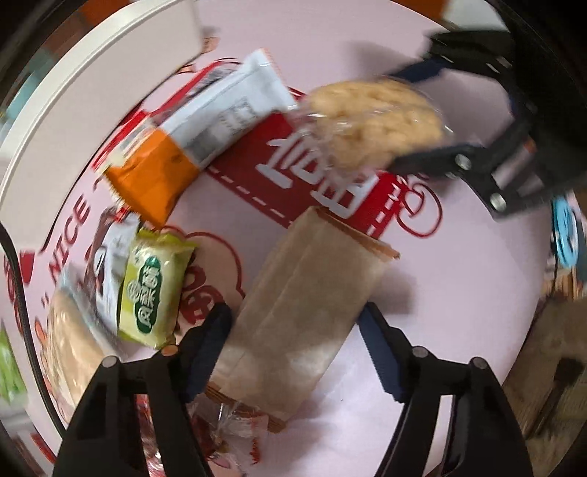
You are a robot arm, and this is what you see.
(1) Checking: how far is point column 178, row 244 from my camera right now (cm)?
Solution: 11.8 cm.
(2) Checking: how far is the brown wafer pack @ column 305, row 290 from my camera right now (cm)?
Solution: 10.9 cm.
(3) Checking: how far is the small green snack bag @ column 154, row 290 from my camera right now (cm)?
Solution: 10.7 cm.
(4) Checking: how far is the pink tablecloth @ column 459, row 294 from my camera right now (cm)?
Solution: 12.1 cm.
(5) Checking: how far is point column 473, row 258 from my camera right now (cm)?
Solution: 12.4 cm.
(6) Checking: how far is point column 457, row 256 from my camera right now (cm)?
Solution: 12.5 cm.
